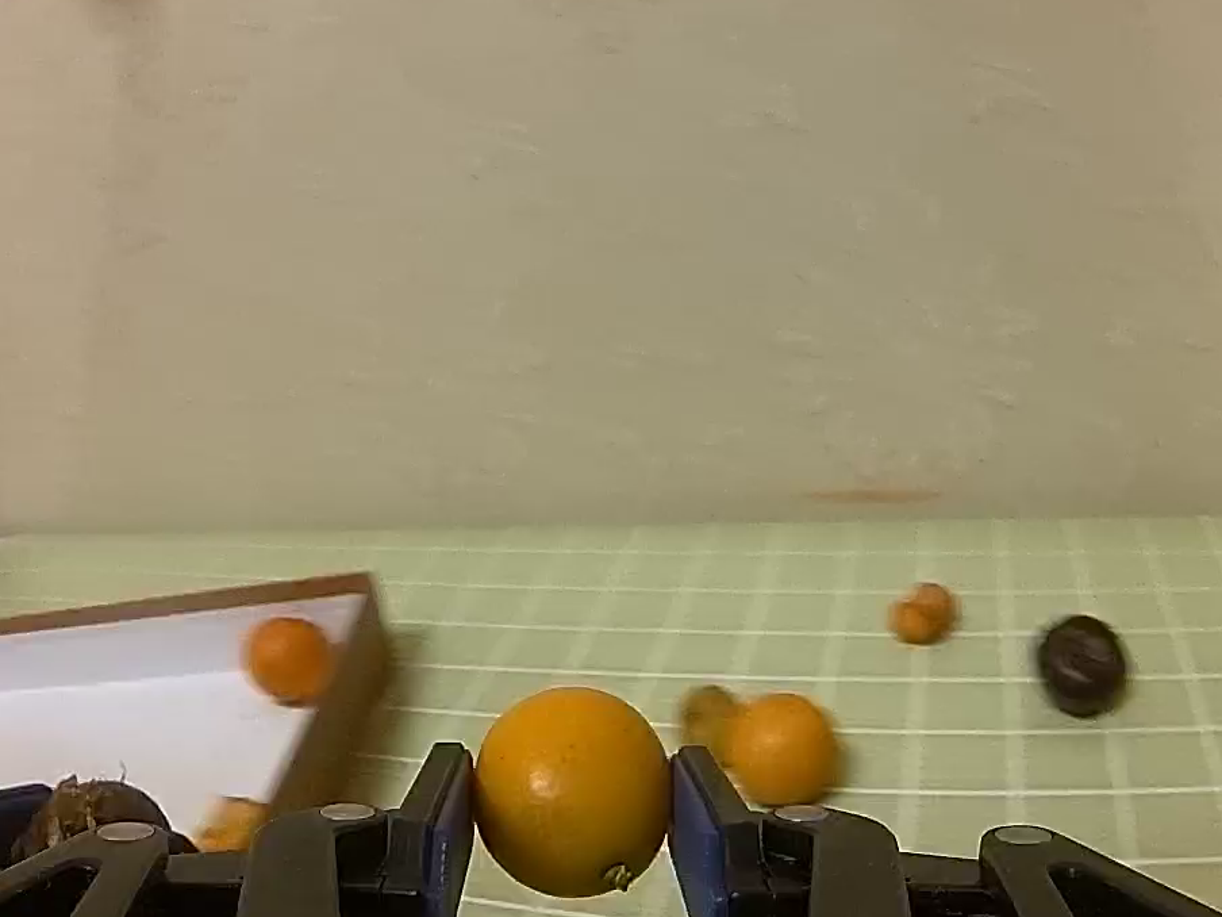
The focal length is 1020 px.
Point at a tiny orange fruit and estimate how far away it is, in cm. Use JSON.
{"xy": [284, 656], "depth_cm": 43.7}
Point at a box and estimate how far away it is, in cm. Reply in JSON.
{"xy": [141, 693], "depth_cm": 47.9}
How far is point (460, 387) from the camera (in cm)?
59.2
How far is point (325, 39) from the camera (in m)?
0.52
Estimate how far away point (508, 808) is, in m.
0.13
